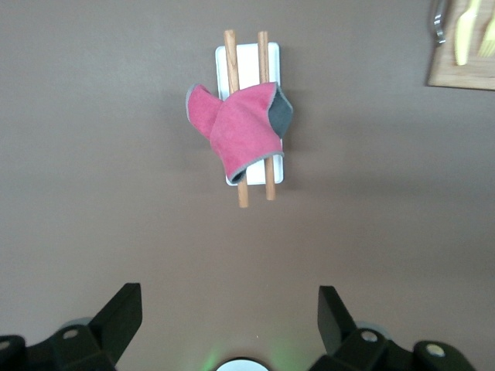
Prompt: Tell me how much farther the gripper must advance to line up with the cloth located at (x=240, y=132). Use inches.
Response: 9.1 inches from the fingertips.

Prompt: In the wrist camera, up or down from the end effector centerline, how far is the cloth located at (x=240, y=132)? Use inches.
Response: Roughly 4.5 inches up.

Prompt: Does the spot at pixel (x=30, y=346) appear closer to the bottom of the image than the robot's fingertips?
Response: Yes.

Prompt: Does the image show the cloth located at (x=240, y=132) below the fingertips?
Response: No.

